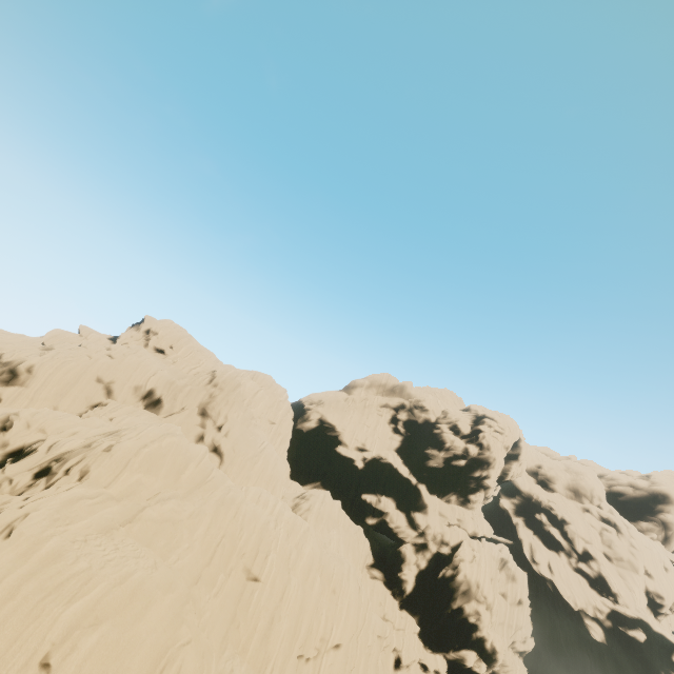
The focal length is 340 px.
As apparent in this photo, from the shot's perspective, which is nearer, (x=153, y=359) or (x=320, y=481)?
(x=153, y=359)

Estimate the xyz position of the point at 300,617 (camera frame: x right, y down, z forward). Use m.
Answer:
(-2.70, 20.86, 25.05)

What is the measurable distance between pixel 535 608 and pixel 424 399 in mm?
34981

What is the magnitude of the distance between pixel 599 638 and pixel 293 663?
157 feet

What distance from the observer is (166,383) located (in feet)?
126

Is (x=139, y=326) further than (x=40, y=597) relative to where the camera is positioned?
Yes

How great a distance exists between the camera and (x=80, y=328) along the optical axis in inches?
1882

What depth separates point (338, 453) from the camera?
186 feet

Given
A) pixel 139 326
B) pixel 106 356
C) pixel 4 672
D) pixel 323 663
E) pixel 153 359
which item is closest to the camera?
pixel 4 672

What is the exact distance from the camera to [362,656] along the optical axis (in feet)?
105

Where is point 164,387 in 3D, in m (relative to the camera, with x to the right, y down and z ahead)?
(-19.62, 5.70, 38.41)

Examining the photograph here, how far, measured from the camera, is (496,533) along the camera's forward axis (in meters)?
66.7

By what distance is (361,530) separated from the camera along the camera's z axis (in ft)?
156

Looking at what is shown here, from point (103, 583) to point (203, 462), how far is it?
14.3 metres

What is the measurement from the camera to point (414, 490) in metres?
52.8

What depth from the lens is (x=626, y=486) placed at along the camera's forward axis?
251 ft

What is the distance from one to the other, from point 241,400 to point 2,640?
37475 millimetres

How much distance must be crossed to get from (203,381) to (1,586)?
112ft

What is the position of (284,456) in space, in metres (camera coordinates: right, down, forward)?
(-8.30, 19.04, 53.69)

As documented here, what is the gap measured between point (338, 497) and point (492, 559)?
23368mm

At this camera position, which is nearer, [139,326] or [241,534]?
[241,534]

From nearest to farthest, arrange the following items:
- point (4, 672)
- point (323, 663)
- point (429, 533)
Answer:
point (4, 672) < point (323, 663) < point (429, 533)

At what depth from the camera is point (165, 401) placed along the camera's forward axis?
38.8m
